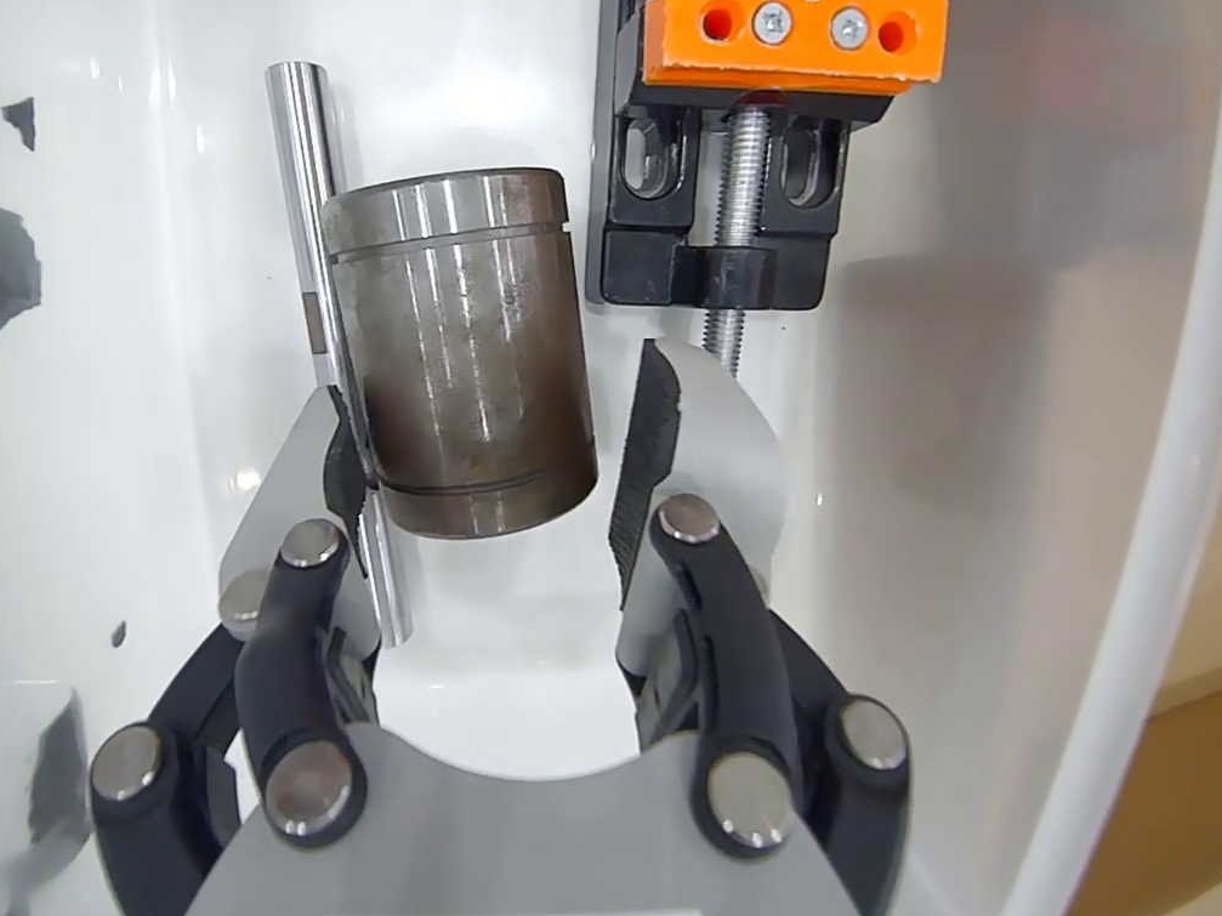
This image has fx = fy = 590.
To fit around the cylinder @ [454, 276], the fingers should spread 51 millimeters.
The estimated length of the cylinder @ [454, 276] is 74 millimeters.
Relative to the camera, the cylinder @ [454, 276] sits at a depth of 115 millimeters.
